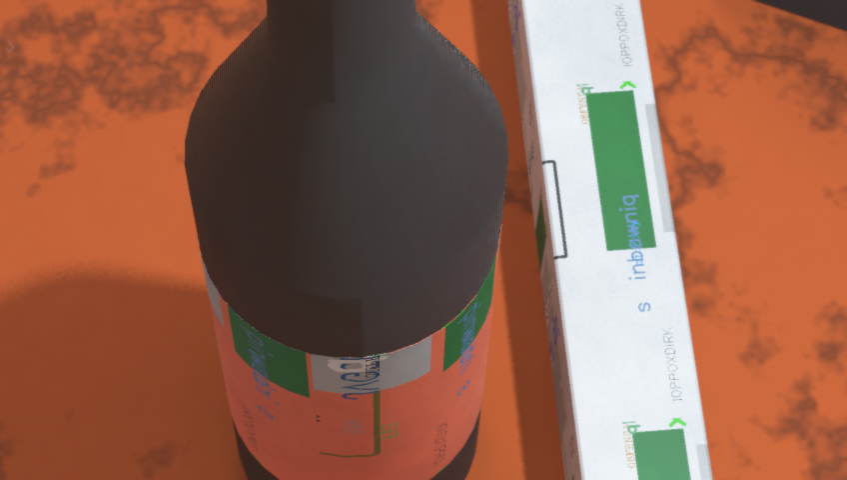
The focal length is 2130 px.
Query: Compute the norm of the vector from the spot at 660,406 to the spot at 736,163. I need it in centimetres.
Result: approx. 11.7 centimetres
Query: Where along the depth axis is the spot at 555,398, counting from the camera (centimetres)?
Result: approx. 67.0 centimetres
Query: So how much further back is the spot at 210,365 than the spot at 252,390, then (centimetres)?
Result: approx. 11.2 centimetres
